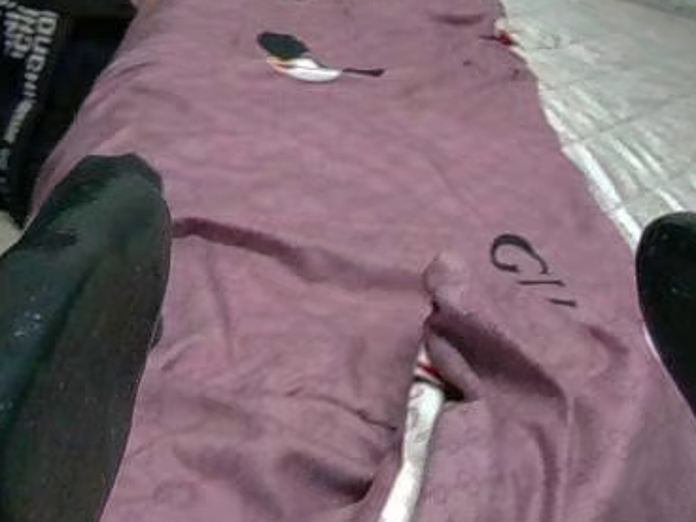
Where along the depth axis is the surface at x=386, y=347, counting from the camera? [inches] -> It's about 17.2 inches away.
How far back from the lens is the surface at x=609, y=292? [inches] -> 21.2 inches from the camera.
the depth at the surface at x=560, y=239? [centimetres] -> That's 58.5 centimetres.
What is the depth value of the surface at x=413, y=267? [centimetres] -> It's roughly 50.4 centimetres from the lens.
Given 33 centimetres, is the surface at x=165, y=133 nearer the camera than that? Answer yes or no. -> No.
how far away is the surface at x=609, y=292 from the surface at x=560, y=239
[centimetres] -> The distance is about 6.5 centimetres.
